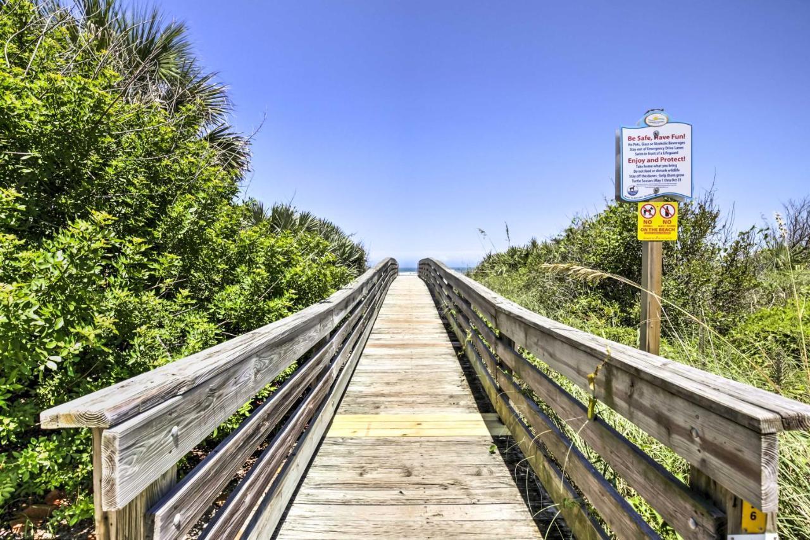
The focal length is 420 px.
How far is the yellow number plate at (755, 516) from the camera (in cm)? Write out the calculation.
Edges: (747, 502), (747, 533)
Physical size: about 7.9 cm
Size in the image = 533 - 502 = 31 px
Depth = focal length * physical size / size in the image = 420 * 7.9 / 31 = 107.0 cm
